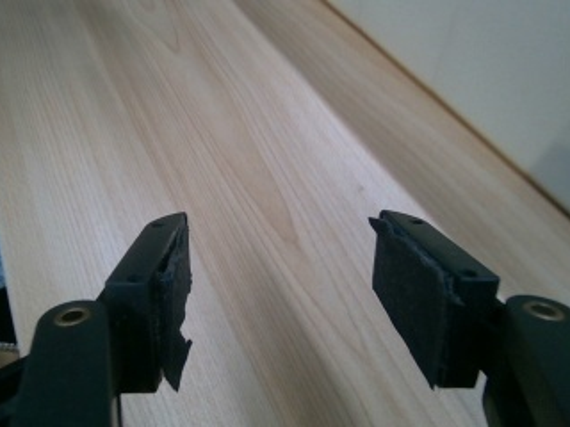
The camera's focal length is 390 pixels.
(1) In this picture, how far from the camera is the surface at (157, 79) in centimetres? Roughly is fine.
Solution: ~21 centimeters
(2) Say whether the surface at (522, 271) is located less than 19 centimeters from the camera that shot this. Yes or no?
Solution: yes
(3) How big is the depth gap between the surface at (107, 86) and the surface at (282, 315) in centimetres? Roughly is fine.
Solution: ~6 centimeters
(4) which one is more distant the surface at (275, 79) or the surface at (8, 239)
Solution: the surface at (275, 79)
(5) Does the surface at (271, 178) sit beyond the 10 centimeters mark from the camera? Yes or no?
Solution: yes
